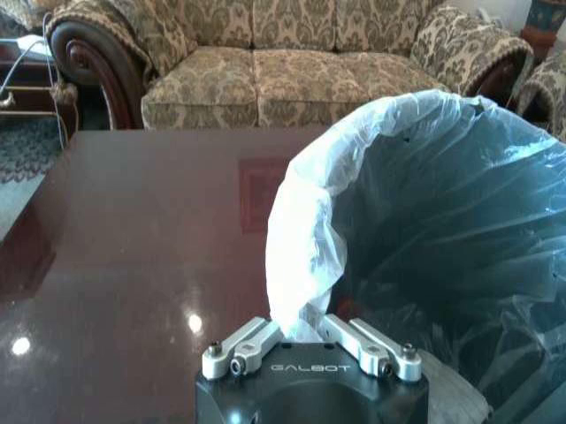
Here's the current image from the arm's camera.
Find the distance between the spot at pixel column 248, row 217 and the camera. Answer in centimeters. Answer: Around 70.1 cm.
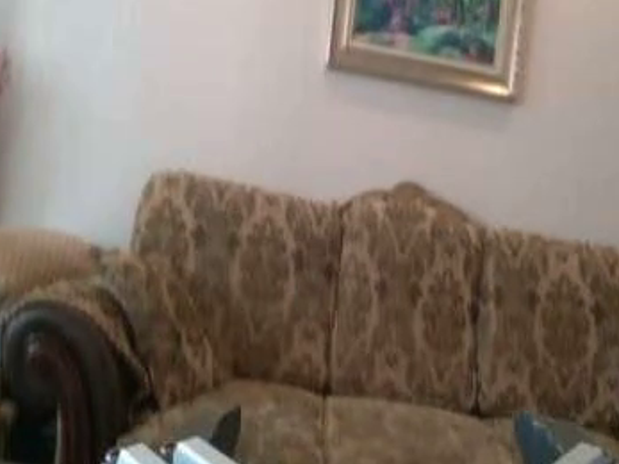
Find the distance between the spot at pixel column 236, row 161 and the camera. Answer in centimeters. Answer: Around 235.7 cm.
